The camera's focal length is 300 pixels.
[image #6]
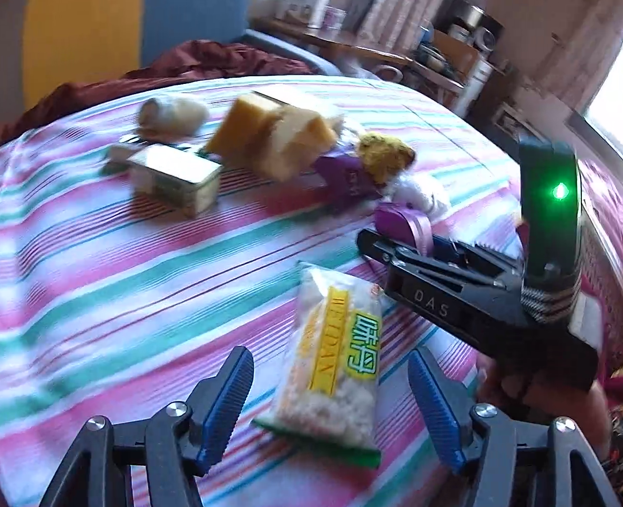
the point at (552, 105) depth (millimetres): 1762
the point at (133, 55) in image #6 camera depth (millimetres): 606
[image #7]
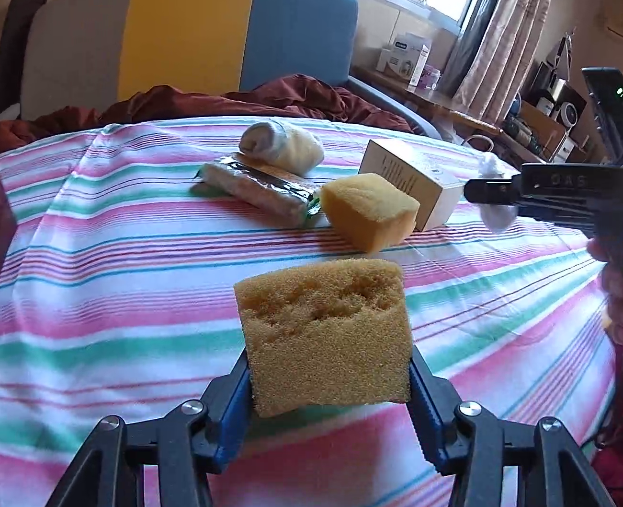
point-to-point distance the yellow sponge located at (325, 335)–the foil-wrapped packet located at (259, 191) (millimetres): 144
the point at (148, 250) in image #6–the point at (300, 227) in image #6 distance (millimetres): 114
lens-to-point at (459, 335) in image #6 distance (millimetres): 125
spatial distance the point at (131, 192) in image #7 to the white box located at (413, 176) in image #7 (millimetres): 245
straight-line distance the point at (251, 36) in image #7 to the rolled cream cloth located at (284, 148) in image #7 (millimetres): 747
